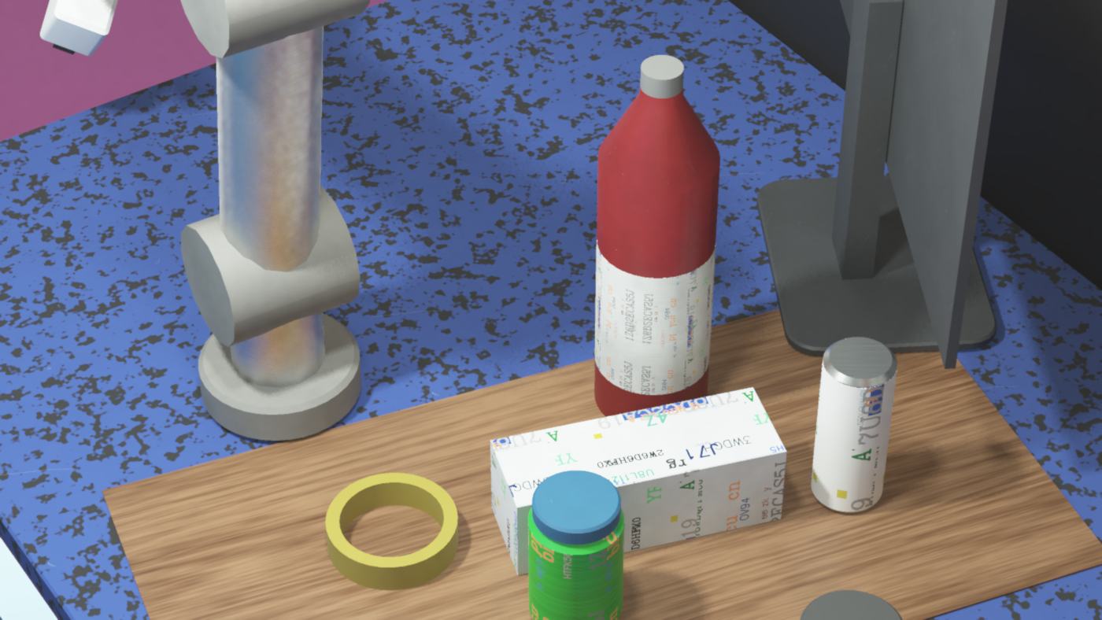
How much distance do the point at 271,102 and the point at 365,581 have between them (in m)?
0.354

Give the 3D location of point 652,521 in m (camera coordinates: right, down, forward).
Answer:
(0.074, 0.153, 1.827)

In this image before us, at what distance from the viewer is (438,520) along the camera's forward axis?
1860 millimetres

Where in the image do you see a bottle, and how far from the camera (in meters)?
(655, 249), 1.817 meters

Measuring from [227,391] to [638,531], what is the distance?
0.337 m

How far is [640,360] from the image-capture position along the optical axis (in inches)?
74.37

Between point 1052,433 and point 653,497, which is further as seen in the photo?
point 1052,433

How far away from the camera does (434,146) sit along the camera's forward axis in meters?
2.214

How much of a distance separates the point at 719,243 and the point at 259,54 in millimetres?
559

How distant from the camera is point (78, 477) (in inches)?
74.88

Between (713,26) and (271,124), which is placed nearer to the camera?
(271,124)

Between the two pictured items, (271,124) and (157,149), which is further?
(157,149)

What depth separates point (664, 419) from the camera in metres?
1.844

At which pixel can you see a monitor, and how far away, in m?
(935, 176), 1.804 m

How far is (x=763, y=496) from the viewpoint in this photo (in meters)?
1.844

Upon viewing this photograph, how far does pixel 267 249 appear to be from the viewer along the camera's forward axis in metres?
1.825

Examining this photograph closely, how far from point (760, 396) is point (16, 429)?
57.5cm

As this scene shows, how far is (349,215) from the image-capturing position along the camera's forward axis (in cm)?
214.0

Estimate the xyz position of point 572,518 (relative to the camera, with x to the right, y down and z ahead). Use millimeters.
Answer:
(15, 141, 1711)
